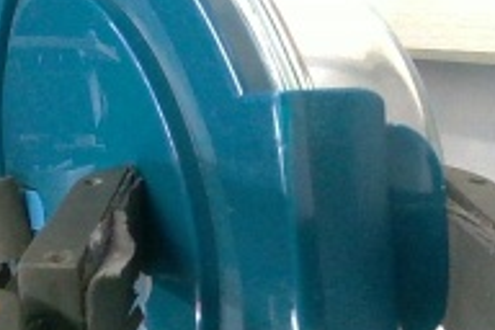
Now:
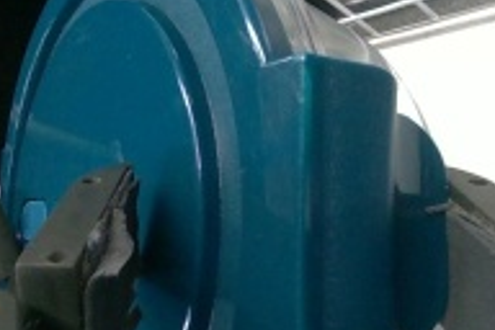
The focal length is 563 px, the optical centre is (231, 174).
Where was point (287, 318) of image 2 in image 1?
on the gripper
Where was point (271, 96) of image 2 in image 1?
moved
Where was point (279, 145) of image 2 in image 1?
moved
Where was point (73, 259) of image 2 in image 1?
on the gripper
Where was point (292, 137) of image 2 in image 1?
moved
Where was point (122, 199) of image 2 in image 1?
on the gripper
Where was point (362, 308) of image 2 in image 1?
on the gripper
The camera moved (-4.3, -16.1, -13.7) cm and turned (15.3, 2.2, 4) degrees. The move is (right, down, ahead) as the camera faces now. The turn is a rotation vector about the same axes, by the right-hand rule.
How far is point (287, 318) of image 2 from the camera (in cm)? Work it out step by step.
Same point in image 1: it moves with the camera, so can't triangulate
Depth by eye ≈ 6.8 cm
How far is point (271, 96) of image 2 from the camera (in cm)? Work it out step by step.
Same point in image 1: it moved, so can't triangulate
Depth by eye ≈ 7.1 cm
